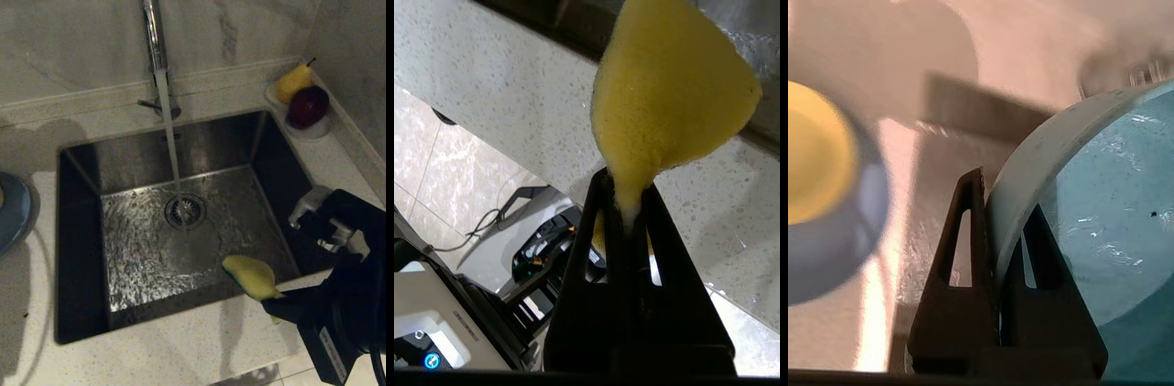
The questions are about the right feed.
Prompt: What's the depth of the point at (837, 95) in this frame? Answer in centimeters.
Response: That's 35.4 centimeters.

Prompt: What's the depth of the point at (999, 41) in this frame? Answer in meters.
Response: 0.471 meters, roughly.

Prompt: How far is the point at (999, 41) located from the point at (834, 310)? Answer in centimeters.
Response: That's roughly 38.9 centimeters.

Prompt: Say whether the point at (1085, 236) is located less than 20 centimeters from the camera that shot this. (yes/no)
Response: Yes.

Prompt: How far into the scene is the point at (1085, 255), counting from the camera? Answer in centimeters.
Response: It's about 15.2 centimeters away.

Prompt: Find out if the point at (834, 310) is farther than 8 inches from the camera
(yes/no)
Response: Yes.

